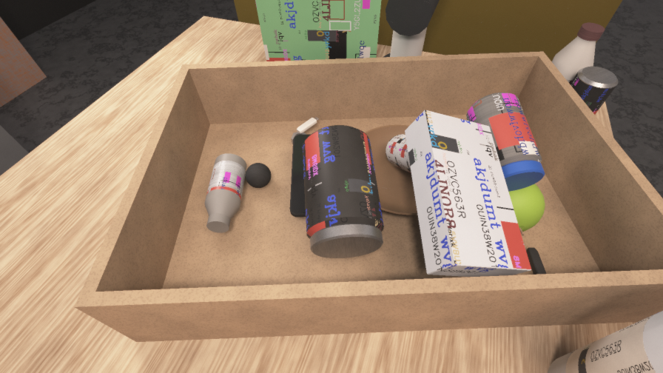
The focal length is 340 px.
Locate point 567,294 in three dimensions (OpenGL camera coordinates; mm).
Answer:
(225, -103, -321)

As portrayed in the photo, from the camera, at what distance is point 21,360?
0.389 m

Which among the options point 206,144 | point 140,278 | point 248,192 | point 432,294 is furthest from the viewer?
point 206,144

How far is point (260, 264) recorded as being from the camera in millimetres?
455

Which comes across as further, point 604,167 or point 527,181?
point 604,167

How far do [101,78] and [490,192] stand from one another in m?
2.362

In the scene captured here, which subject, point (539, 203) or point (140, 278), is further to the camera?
point (539, 203)

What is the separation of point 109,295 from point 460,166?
0.366 m

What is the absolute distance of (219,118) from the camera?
0.628 m

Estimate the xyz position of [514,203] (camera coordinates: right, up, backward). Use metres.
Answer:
(0.229, -0.021, -0.421)

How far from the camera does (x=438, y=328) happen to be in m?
0.395

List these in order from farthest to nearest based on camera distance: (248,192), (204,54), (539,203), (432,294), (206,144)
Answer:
1. (204,54)
2. (206,144)
3. (248,192)
4. (539,203)
5. (432,294)

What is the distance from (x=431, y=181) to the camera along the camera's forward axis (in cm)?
34.3

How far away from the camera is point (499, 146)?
0.392 metres

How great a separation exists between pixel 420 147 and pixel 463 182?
5.9 cm

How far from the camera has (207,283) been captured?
439mm

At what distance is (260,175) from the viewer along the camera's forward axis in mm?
510

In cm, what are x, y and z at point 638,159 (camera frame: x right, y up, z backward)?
(139.0, 12.2, -151.8)

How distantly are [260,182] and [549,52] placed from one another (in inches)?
32.20

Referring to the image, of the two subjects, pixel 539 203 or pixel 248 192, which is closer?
pixel 539 203

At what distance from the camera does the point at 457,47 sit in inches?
36.39

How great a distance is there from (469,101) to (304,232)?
390 millimetres

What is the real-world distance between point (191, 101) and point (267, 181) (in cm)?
18.9
